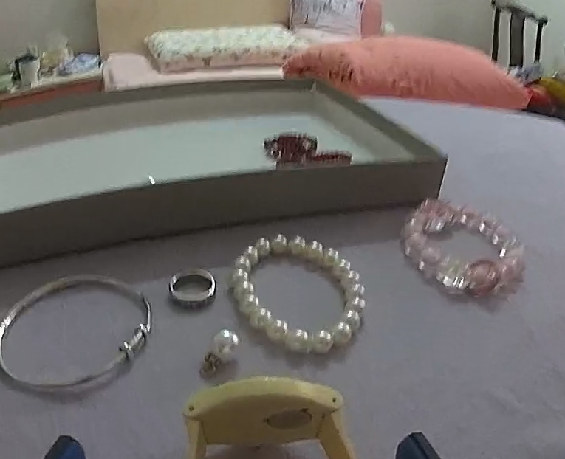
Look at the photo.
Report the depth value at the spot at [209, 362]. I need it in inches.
About 6.7 inches
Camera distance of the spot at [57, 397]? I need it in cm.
About 14.9 centimeters
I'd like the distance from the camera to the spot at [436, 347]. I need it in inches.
About 7.4 inches
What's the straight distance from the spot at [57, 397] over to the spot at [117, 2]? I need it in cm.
About 214.8 centimeters
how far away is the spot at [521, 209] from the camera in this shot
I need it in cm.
About 32.2 centimeters
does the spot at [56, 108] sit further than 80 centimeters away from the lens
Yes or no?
No
